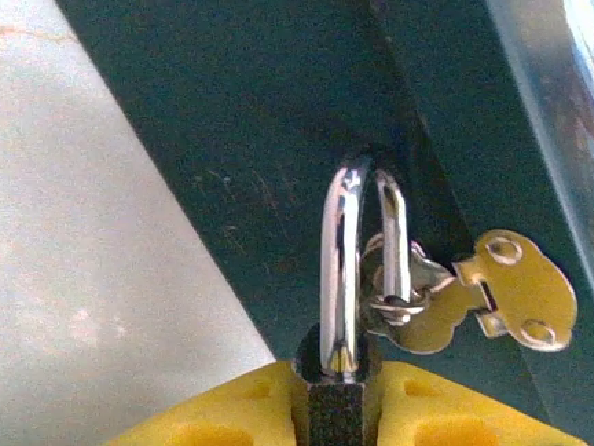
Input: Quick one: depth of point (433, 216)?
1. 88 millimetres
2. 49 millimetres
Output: 1
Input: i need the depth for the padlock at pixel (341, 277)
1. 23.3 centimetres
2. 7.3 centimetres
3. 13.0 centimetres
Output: 2
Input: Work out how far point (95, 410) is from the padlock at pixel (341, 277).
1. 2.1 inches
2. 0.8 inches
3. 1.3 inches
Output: 1
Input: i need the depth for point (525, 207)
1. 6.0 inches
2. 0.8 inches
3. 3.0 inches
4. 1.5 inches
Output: 3
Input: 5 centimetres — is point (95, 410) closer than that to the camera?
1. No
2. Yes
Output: 1
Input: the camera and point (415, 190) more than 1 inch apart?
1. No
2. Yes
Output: 2
